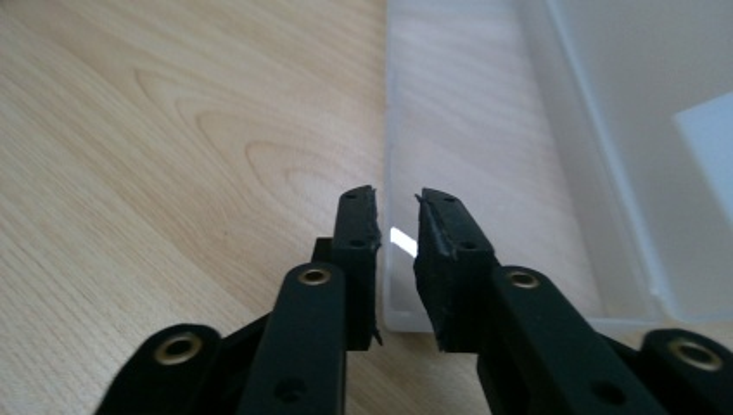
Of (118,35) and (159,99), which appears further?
(118,35)

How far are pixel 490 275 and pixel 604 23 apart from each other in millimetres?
187

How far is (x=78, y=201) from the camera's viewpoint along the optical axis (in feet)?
0.449

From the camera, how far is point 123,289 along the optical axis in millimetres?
120

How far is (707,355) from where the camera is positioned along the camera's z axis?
0.057 metres

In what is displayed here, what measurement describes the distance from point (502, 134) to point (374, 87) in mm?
58

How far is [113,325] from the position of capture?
114 millimetres

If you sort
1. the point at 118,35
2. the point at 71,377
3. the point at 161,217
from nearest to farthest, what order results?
1. the point at 71,377
2. the point at 161,217
3. the point at 118,35

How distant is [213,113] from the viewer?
0.159m

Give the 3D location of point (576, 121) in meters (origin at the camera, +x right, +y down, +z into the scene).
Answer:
(0.089, -0.036, 0.157)

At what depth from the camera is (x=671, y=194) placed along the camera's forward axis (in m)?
0.139

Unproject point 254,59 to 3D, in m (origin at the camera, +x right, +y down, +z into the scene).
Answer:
(-0.052, -0.070, 0.177)

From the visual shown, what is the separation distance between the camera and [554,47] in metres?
0.181

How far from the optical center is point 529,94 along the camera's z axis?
0.165m

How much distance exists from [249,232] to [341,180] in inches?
1.50

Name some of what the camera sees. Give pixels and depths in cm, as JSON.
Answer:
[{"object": "box", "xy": [484, 130], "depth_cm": 15.4}]

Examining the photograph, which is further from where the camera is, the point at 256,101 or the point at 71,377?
the point at 256,101

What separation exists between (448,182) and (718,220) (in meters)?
0.087
